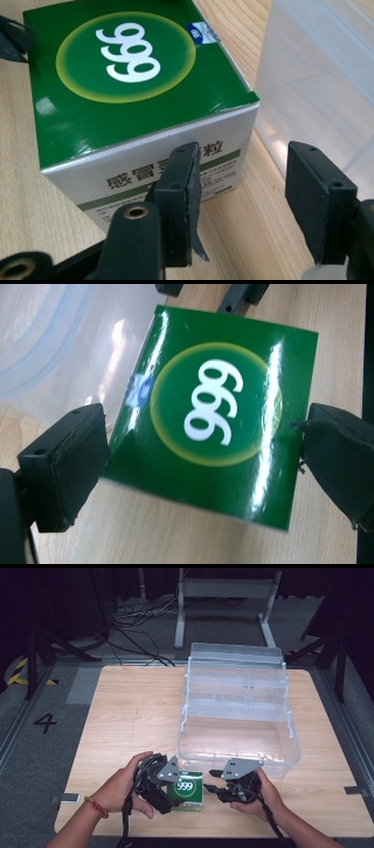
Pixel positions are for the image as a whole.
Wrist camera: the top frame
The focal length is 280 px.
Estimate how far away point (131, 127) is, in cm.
8.1
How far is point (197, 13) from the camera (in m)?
0.128
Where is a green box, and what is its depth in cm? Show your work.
Position in the image: (136, 106)
Edges: (37, 123), (251, 90)
Apparent size = √((251 − 37)² + (123 − 90)²) = 217 px
Actual size ≈ 7.2 cm
Distance = focal length × actual size / apparent size = 280 × 7.2 / 217 = 9.3 cm
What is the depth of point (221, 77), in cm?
9.7
